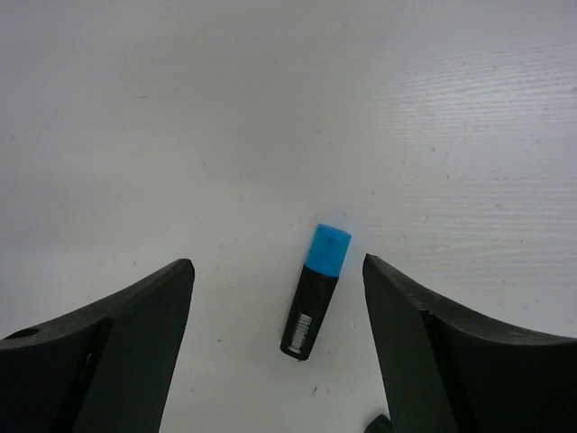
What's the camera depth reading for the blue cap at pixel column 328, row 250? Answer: 256 mm
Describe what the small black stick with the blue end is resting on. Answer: The black stick with the blue end is resting on a pale, whitish surface.
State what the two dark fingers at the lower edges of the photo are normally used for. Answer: They are used for gripping and holding objects.
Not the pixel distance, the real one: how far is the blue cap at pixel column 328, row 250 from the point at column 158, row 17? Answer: 235 mm
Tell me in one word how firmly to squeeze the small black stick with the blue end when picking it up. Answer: Gently
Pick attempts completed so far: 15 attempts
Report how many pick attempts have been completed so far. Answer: 15 attempts
